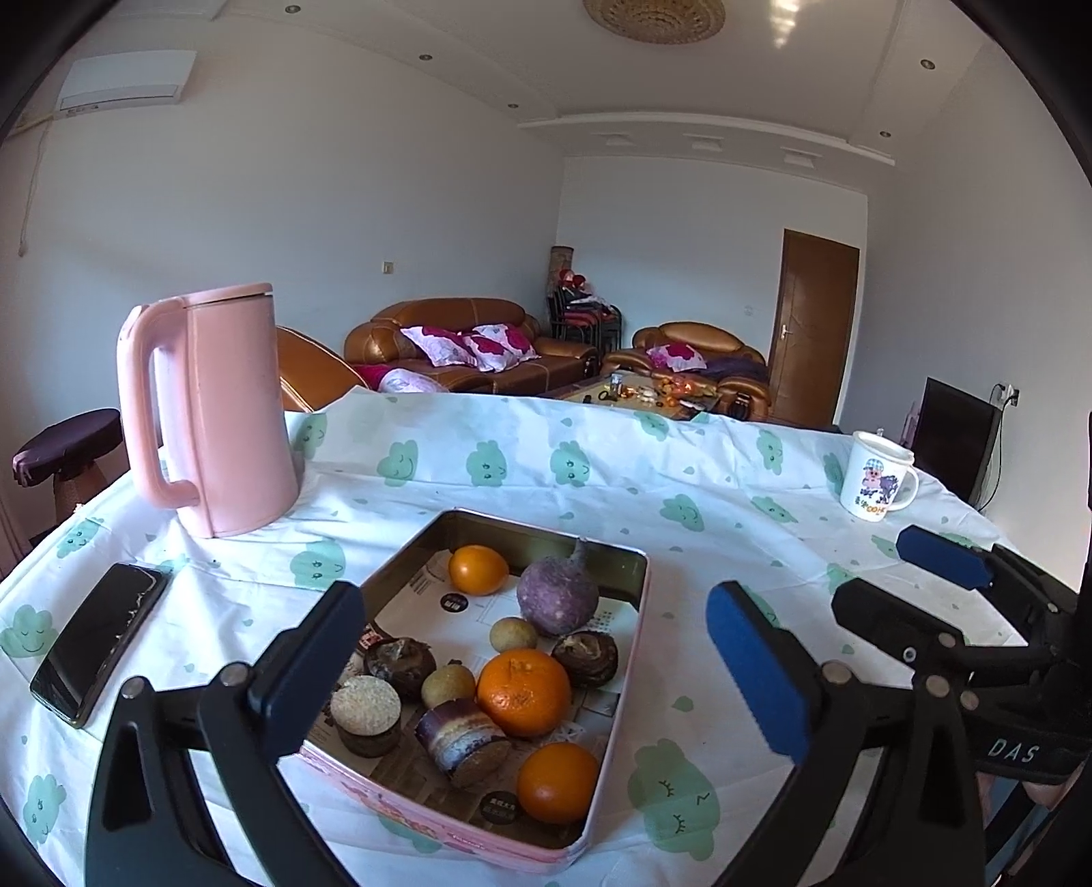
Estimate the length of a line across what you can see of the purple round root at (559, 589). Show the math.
Physical span ≈ 4.8 cm
Endpoints: (517, 602), (594, 580)
Span in pixels = √((594 - 517)² + (602 - 580)²) = 80 px
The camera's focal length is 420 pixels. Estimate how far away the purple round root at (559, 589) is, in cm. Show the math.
Distance from the camera = focal length · physical span / span in pixels = 420 · 4.8 / 80 = 25.2 cm
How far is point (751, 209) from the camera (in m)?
3.354
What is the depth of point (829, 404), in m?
3.603
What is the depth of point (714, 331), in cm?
370.7
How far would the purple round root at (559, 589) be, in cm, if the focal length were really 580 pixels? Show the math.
Distance from the camera = focal length · physical span / span in pixels = 580 · 4.8 / 80 = 34.8 cm
